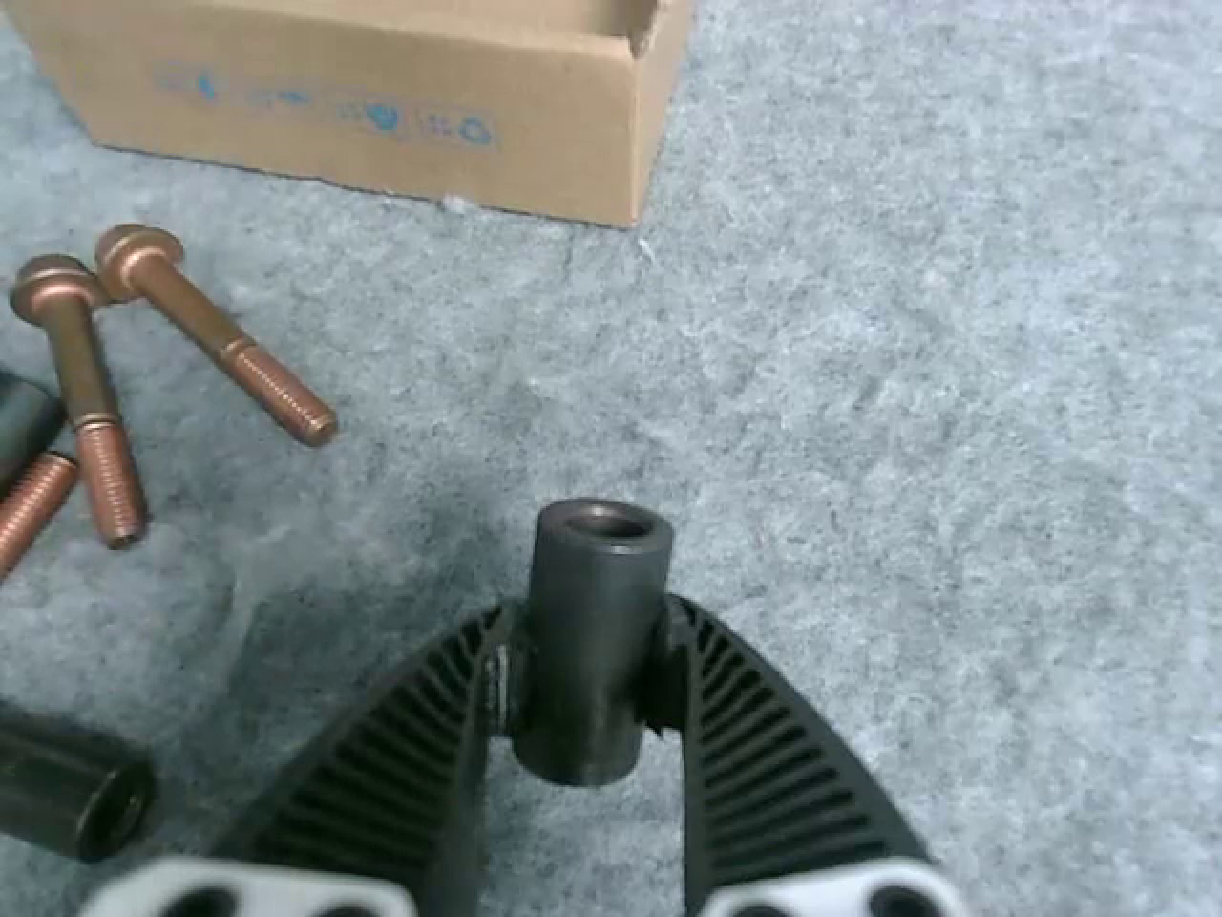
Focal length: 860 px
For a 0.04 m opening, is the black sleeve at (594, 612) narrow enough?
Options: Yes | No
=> Yes
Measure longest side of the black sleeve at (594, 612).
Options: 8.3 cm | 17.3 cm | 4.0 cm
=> 4.0 cm
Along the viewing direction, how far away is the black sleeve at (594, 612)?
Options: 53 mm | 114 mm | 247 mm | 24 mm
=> 114 mm
